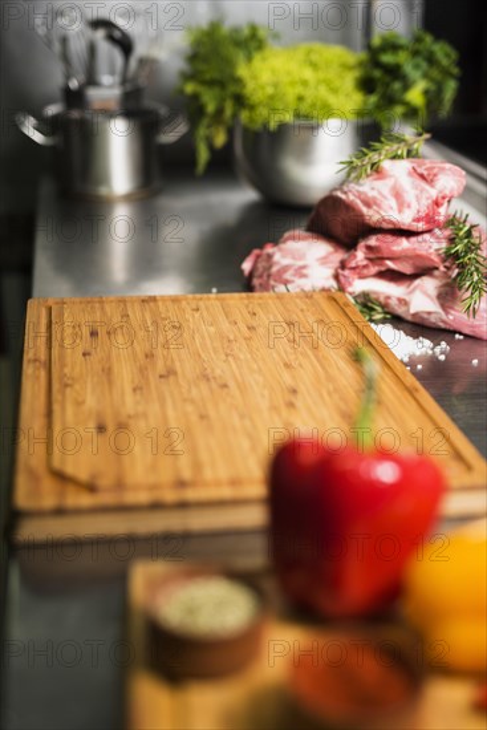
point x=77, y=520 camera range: 137 centimeters
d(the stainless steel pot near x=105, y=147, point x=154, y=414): 89 centimeters
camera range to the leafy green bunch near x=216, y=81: 232 centimeters
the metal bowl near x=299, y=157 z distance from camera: 219 centimeters
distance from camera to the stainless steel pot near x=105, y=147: 231 centimeters
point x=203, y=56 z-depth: 236 centimeters
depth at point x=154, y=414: 151 centimeters
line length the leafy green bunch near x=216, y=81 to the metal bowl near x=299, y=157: 22 centimeters
